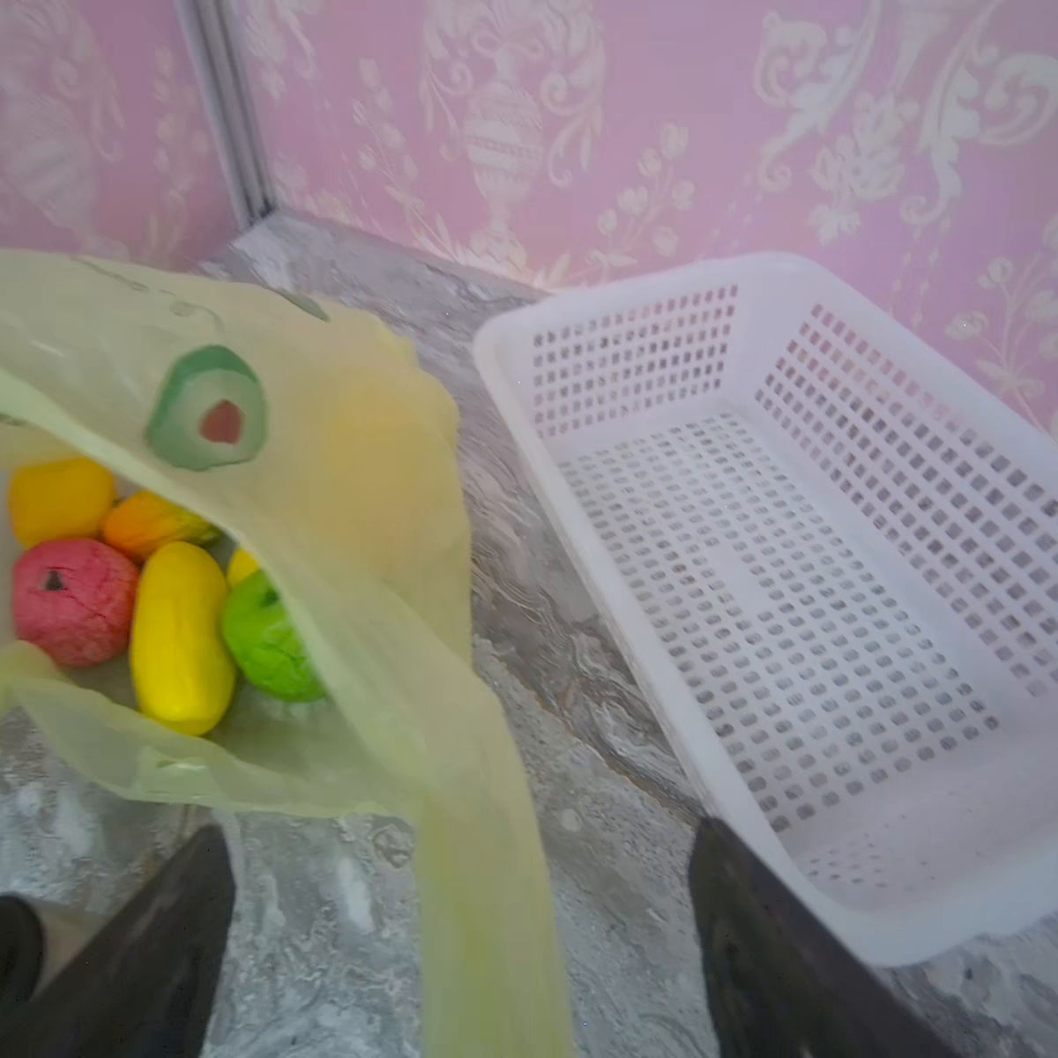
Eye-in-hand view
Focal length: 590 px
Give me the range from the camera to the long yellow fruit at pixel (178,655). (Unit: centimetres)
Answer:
Roughly 31.6 cm.
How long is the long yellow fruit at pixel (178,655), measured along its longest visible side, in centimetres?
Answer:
Roughly 11.0 cm.
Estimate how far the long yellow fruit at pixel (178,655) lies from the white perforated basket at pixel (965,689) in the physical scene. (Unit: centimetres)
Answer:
Roughly 44.6 cm.
